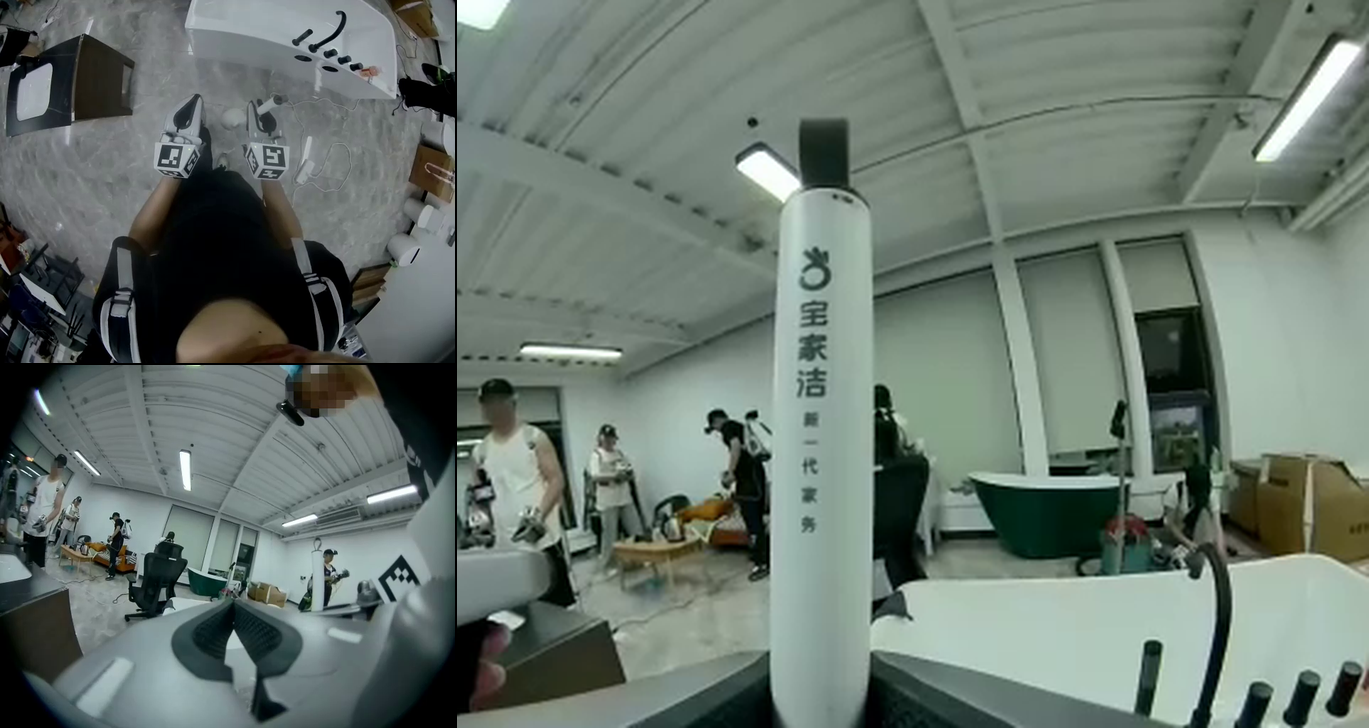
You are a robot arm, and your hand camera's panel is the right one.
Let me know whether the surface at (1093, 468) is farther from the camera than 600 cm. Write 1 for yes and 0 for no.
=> 0
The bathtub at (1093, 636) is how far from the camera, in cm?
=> It's 73.7 cm away.
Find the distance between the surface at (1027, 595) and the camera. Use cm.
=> It's 99.0 cm away.
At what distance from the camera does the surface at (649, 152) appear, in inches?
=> The camera is 66.8 in from the surface at (649, 152).
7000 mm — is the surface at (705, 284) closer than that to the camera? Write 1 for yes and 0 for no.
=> 1
